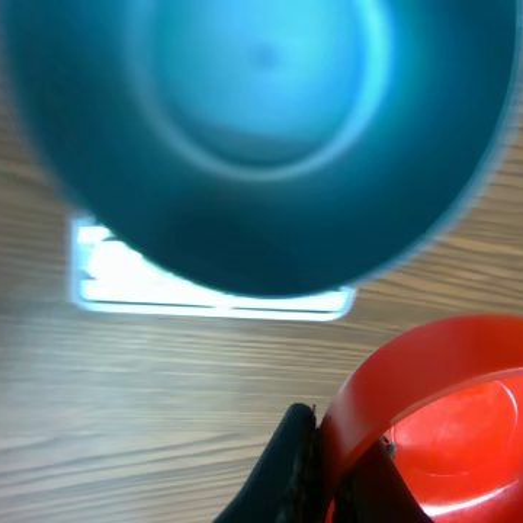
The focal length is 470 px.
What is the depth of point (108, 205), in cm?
15.5
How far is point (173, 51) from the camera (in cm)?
19.3
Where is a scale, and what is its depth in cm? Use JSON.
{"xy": [121, 284], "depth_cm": 24.3}
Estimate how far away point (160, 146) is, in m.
0.20
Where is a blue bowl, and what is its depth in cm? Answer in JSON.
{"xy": [272, 135], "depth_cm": 21.9}
